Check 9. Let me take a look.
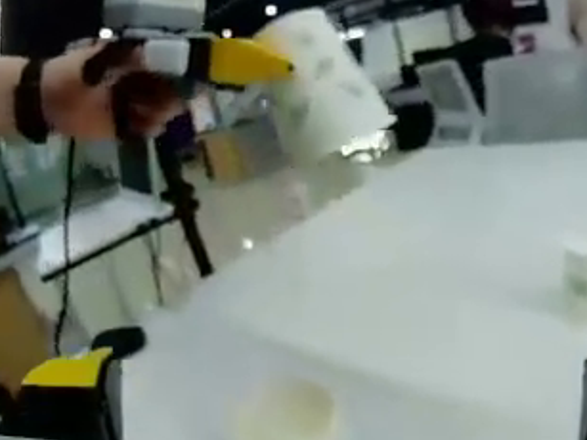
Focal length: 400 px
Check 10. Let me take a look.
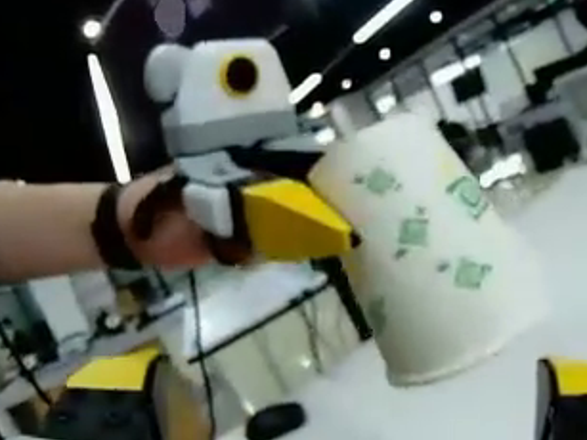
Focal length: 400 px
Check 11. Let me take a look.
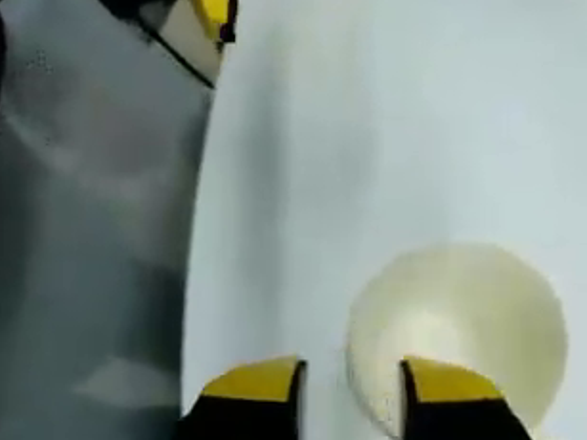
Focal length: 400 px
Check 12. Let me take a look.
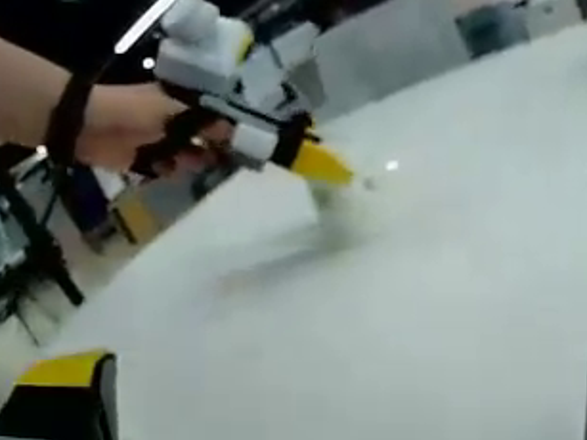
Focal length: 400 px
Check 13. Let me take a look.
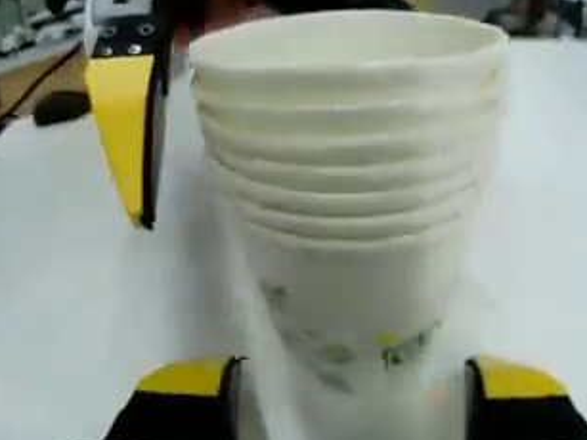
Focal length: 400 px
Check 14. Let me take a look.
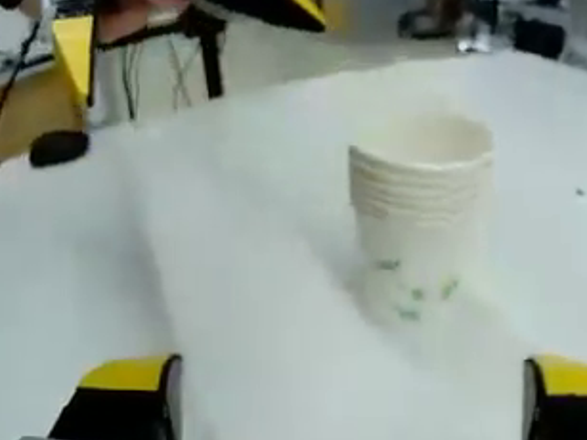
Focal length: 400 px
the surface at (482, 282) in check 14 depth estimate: 0.26 m
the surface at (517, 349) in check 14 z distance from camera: 0.20 m
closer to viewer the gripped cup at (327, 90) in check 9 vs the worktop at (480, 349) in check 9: The gripped cup
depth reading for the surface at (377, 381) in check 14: 0.20 m
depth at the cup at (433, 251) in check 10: 0.12 m
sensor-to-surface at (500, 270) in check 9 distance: 0.49 m
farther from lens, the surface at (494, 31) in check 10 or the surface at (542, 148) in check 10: The surface at (494, 31) in check 10
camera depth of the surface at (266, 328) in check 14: 0.24 m
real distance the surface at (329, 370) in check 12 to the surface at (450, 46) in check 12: 1.00 m
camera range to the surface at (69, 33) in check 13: 1.70 m
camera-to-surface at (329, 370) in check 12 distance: 0.22 m
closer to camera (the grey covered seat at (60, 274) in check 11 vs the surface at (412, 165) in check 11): The grey covered seat at (60, 274) in check 11
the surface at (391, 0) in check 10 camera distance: 4.25 m
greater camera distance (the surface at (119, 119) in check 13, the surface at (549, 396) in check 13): The surface at (119, 119) in check 13
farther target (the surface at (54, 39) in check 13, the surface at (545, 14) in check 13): The surface at (545, 14) in check 13
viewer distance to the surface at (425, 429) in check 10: 0.40 m
